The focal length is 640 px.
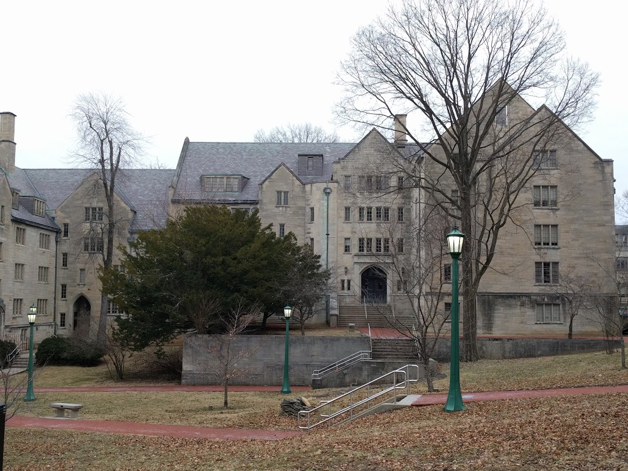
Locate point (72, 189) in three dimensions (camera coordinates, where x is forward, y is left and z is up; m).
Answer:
(52.06, 19.69, 3.73)

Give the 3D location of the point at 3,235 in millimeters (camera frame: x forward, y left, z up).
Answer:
(41500, 20205, 19)

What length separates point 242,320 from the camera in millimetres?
30031

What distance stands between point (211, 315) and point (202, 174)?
19966 mm

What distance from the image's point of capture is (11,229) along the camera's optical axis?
140ft

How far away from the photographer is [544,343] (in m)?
35.9

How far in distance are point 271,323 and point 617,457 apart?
115 ft

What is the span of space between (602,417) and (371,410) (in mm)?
6529

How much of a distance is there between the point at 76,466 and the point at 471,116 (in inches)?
1380

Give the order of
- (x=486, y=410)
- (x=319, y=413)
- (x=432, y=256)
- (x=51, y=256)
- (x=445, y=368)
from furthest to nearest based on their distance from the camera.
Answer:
1. (x=51, y=256)
2. (x=445, y=368)
3. (x=432, y=256)
4. (x=319, y=413)
5. (x=486, y=410)

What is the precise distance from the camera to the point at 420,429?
1319 centimetres

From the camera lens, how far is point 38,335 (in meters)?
45.7

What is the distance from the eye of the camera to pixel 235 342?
3288 centimetres

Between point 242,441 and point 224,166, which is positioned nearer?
point 242,441

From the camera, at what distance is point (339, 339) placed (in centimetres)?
3306

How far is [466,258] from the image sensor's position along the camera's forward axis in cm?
2873

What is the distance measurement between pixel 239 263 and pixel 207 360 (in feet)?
17.3

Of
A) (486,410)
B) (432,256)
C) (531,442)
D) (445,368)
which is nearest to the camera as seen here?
(531,442)

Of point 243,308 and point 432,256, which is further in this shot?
point 243,308

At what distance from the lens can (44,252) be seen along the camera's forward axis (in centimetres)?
4734

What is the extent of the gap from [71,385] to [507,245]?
2774 centimetres

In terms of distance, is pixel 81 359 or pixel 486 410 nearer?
pixel 486 410

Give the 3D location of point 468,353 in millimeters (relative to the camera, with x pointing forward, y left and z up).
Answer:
(32938, -7980, -6117)
